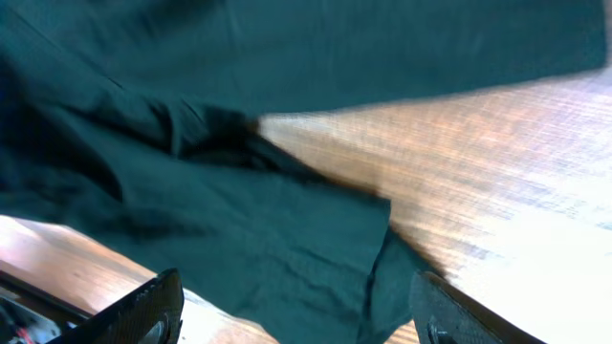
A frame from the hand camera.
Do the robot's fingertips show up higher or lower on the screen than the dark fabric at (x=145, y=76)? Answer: lower
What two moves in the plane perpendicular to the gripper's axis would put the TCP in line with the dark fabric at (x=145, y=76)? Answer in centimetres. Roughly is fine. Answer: 12 left, 4 up
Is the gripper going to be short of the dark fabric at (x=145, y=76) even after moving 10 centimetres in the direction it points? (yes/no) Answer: yes
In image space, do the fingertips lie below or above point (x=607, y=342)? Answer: above
